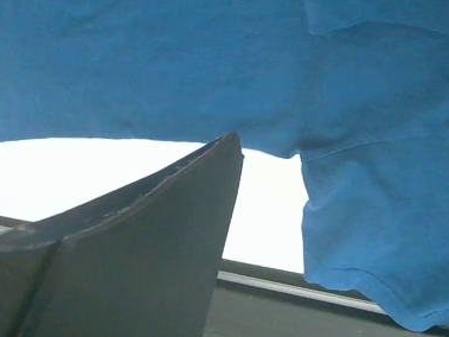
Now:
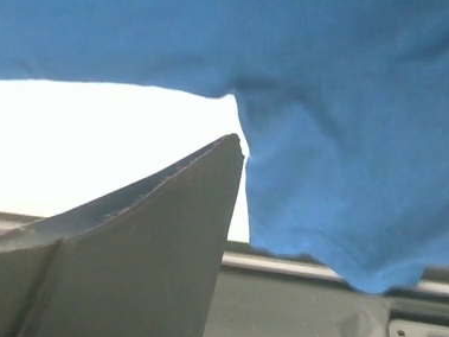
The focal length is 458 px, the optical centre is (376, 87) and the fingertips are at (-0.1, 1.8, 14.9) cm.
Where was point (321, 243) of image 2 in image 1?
[369, 282]
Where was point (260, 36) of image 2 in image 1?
[322, 105]
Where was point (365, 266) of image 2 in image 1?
[409, 305]
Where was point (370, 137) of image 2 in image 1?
[415, 190]
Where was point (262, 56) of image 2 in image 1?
[323, 121]
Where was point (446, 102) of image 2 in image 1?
out of view
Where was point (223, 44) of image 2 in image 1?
[291, 111]
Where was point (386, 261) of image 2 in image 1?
[429, 302]
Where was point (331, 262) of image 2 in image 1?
[377, 300]
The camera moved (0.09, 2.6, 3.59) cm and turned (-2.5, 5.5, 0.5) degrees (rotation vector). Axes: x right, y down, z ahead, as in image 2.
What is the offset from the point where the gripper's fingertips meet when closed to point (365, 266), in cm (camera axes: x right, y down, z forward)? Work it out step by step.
In image 1: (409, 305)
Lens distortion: small, but the shift is too small to rely on once the turn is undone
Depth by eye ≈ 31.7 cm
Right of the camera = (x − centre x) × depth / focal length = (365 − 376) × 31.7 / 458 = -0.8 cm
Down from the camera = (y − centre y) × depth / focal length = (266 − 87) × 31.7 / 458 = 12.4 cm
Offset = (right, down, depth) − fingertips = (-0.8, 12.4, 31.7) − (-0.1, 1.8, 14.9) = (-0.7, 10.6, 16.8) cm
Between the fingers? no
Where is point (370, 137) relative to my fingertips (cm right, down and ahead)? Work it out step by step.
In image 1: (415, 190)
Lens distortion: small
Without the rotation = (415, 190) rotated by (2.5, -5.5, -0.5) degrees = (372, 169)
Parallax in y = 169 − 137 = 32 px
Pixels from centre = 169 − 87 = 82 px
Depth = (focal length × move down − pixels from centre × move ahead) / parallax = (458 × 2.6 − 82 × 3.59) / 32 = (1190.8 − 294.38) / 32 = 896.42 / 32 = 28.0 cm
Right of the camera = (x − centre x) × depth / focal length = (370 − 376) × 28.0 / 458 = -0.4 cm
Down from the camera = (y − centre y) × depth / focal length = (137 − 87) × 28.0 / 458 = 3.1 cm
Offset = (right, down, depth) − fingertips = (-0.4, 3.1, 28.0) − (-0.1, 1.8, 14.9) = (-0.3, 1.3, 13.1) cm
Between the fingers? no
